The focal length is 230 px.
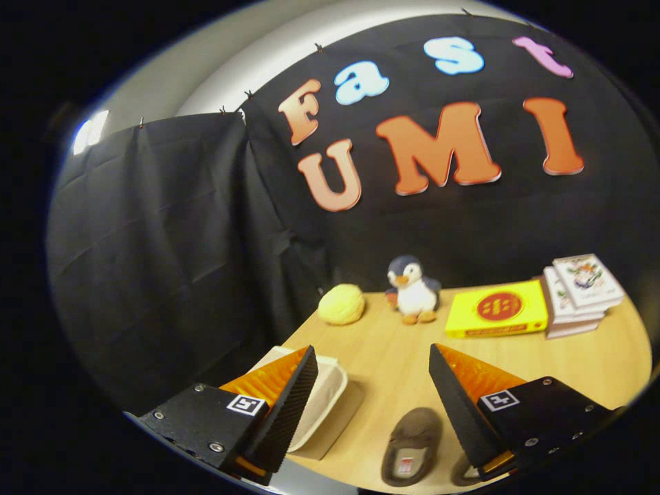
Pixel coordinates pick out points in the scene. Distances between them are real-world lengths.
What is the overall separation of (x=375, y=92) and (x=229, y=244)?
3.359 feet

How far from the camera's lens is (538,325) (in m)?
0.30

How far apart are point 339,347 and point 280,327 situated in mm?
751

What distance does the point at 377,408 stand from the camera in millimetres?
345

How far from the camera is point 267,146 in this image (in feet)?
3.67

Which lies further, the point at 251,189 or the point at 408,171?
the point at 251,189

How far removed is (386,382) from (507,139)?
871mm

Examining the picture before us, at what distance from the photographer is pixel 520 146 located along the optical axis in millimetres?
449

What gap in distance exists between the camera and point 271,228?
125.6 cm

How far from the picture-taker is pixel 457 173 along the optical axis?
0.64m

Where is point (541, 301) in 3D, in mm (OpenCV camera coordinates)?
(485, 143, 337)

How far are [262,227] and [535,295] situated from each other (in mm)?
1255

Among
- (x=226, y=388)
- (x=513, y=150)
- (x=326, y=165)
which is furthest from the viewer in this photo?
(x=326, y=165)

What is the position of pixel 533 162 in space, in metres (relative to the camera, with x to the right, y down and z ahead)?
(0.617, -0.329, 0.443)

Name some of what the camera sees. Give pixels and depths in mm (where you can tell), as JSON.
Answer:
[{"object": "table", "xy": [398, 357], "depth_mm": 477}, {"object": "box", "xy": [326, 399]}, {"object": "slipper", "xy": [412, 445]}]

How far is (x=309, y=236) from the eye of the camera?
1.26m

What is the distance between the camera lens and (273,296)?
49.34 inches

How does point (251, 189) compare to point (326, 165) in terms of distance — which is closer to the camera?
point (326, 165)
